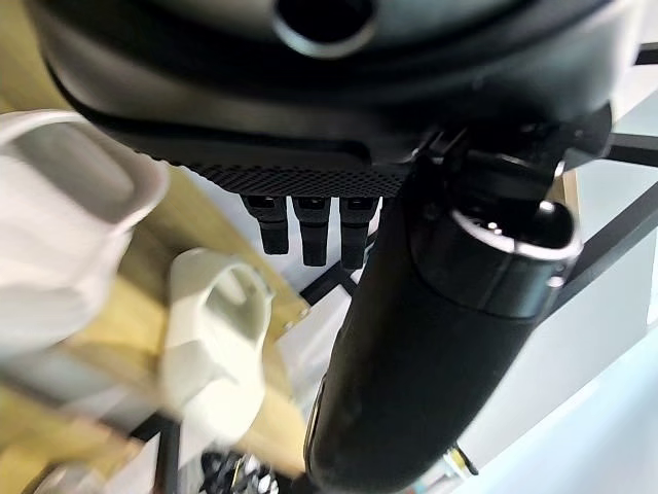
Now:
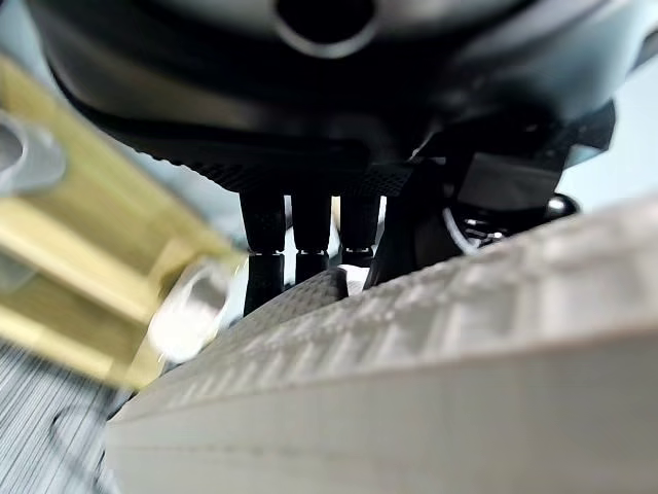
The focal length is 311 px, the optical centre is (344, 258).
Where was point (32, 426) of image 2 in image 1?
out of view
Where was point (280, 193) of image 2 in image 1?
on the gripper
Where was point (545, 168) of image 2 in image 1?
on the gripper
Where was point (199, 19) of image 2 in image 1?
on the gripper
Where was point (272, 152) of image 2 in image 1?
on the gripper
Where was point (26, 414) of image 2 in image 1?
out of view
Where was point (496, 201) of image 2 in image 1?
on the gripper
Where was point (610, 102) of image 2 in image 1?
on the gripper
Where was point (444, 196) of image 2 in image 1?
on the gripper
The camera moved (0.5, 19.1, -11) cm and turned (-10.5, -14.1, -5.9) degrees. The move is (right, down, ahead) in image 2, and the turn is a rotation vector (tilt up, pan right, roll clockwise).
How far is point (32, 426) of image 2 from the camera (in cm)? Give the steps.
Match in image 1: out of view, so can't triangulate
Depth ≈ 52.7 cm
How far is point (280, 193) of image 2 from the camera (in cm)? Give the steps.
Match in image 1: it moves with the camera, so can't triangulate
Depth ≈ 9.7 cm
